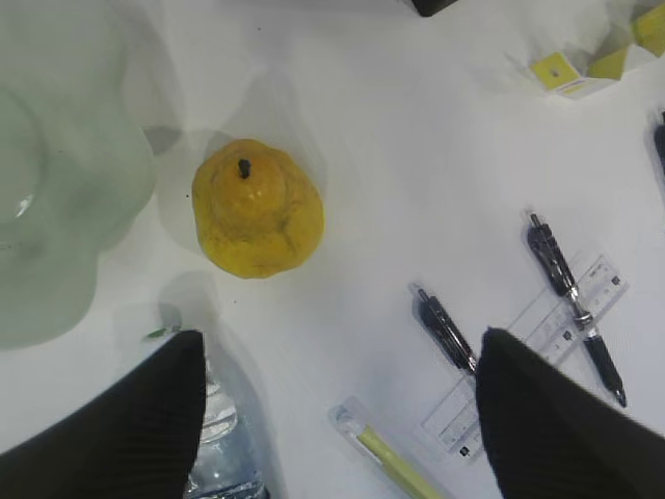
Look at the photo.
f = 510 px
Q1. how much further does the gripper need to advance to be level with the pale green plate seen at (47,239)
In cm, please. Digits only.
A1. 15.9

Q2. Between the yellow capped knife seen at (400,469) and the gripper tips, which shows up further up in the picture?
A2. the gripper tips

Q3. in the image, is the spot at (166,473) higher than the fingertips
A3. no

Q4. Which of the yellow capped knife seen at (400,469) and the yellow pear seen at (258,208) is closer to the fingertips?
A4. yellow pear

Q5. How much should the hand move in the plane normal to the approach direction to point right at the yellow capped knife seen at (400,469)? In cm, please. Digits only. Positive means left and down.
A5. -3.8, +17.6

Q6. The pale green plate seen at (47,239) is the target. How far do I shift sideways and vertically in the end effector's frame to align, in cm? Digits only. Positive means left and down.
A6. +15.9, +3.2

